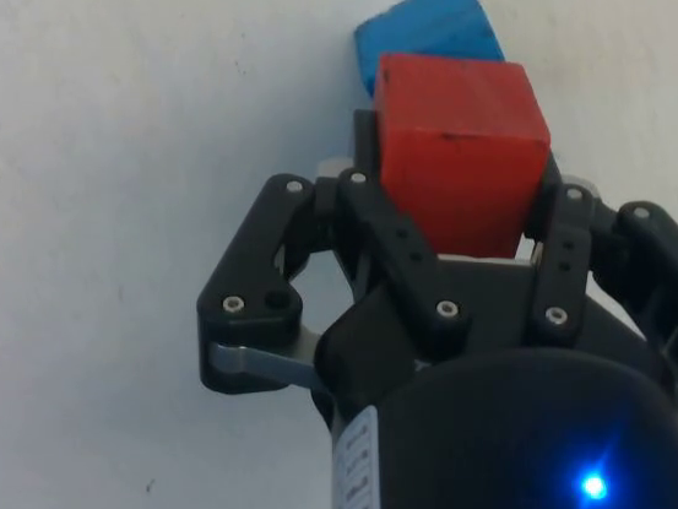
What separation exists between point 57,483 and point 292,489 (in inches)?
6.06

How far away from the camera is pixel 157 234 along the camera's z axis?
37.3 centimetres

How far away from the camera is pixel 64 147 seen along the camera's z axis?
13.42 inches

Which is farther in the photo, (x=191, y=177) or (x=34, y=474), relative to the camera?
(x=34, y=474)

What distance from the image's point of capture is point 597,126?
0.35 metres

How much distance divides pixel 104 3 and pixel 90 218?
0.11m

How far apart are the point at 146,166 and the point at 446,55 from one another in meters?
0.15

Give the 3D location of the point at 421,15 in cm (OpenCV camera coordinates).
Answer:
(3.2, -9.2, 28.7)

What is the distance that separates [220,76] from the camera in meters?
0.32

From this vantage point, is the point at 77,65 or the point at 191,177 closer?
the point at 77,65

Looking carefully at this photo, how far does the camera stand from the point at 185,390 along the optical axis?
0.45 metres

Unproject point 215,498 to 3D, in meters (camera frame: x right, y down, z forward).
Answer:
(-0.085, 0.167, 0.516)

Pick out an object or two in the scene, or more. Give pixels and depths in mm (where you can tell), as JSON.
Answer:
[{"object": "red cube", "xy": [460, 145]}, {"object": "blue cube", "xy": [429, 30], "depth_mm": 277}]

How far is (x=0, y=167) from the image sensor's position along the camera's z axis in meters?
0.35

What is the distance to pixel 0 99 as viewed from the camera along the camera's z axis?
0.33 meters

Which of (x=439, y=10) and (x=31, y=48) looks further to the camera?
(x=31, y=48)

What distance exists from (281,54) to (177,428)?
0.841ft

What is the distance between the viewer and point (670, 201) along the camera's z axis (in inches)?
14.81
